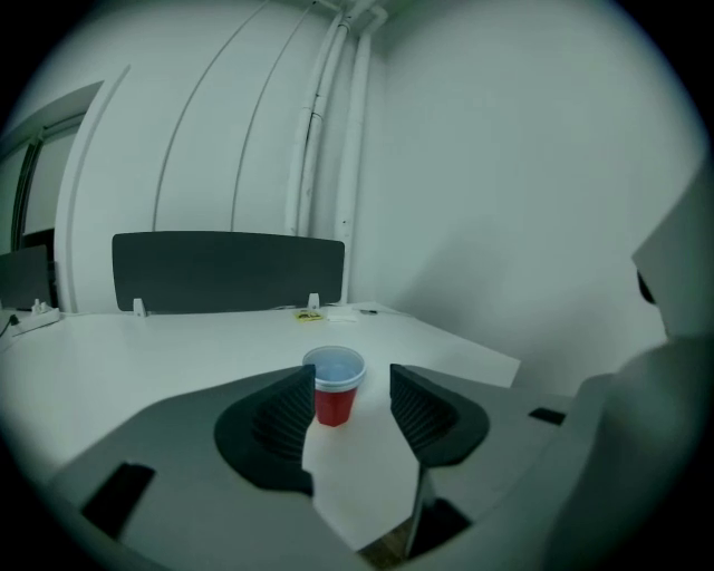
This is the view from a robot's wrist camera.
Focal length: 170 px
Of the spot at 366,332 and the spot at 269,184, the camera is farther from the spot at 269,184.
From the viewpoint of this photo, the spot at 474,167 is 0.446 m away.
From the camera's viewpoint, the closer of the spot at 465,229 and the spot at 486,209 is the spot at 486,209.
